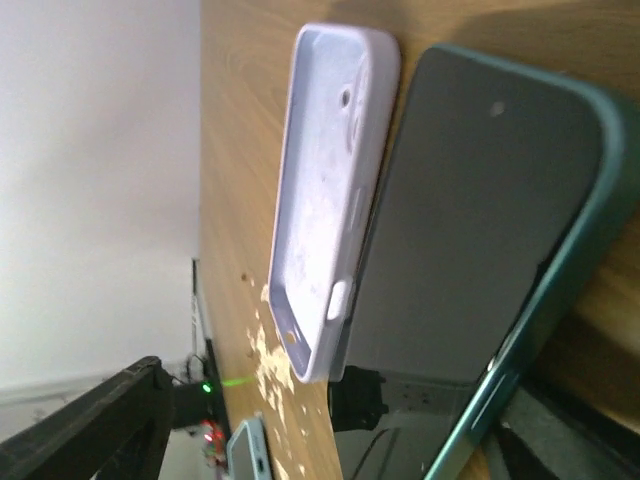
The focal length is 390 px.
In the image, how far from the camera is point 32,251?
67.3 cm

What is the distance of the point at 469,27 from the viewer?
0.314 ft

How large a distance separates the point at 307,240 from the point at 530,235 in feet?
0.427

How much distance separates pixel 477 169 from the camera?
0.085 metres

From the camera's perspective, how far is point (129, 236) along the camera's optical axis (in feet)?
2.372

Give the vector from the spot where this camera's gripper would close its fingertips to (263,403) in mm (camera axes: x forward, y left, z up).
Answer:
(226, 48, -100)

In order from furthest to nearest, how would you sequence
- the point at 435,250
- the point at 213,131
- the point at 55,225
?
the point at 55,225, the point at 213,131, the point at 435,250

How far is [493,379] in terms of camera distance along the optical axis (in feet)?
0.272

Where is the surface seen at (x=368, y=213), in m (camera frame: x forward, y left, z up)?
(0.141, -0.017, 0.010)

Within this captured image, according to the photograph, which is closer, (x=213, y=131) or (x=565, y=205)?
(x=565, y=205)

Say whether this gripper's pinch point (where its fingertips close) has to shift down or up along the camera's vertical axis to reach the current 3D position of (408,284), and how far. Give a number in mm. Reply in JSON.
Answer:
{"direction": "up", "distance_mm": 21}

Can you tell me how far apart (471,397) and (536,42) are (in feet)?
0.255

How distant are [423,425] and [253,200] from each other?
23.6cm

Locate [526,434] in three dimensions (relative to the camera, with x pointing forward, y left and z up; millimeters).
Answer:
(74, -39, -37)

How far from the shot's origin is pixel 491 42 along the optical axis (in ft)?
0.295

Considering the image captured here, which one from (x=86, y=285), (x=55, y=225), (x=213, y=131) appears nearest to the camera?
(x=213, y=131)

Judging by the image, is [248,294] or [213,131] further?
[213,131]

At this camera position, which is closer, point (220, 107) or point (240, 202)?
point (240, 202)

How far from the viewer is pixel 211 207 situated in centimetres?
53.7

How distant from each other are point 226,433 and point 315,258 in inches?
16.35

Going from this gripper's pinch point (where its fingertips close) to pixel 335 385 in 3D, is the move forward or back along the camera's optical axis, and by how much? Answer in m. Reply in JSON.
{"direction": "forward", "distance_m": 0.070}

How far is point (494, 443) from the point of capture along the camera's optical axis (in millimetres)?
85

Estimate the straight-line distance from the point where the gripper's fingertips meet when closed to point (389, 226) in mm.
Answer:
48

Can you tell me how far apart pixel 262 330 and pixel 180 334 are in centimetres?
65.6

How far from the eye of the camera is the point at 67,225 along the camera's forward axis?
2.207 ft

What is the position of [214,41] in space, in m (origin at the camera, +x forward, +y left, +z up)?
(0.446, 0.123, 0.230)

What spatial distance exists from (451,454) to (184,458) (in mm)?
1225
